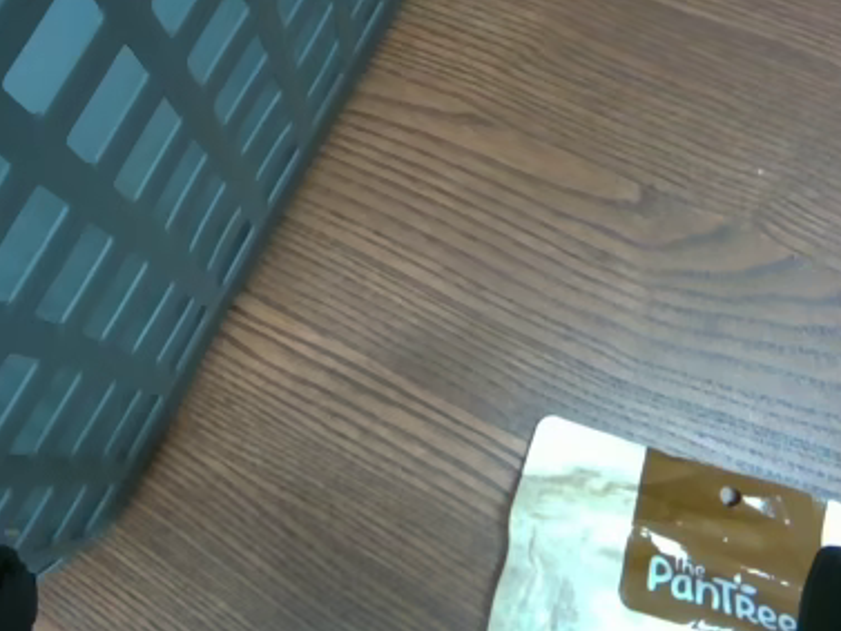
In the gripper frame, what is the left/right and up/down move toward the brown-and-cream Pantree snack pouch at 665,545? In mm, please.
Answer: Shift 96 millimeters to the right and 114 millimeters down.
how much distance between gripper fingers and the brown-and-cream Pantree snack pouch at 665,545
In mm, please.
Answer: Distance is 200 millimeters.
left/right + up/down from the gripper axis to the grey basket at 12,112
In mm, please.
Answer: Aligning the claw with the grey basket at 12,112 in the end effector's frame takes 75 millimeters to the left and 50 millimeters up.
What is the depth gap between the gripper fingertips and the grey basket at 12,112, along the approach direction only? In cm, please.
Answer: It's 7 centimeters.
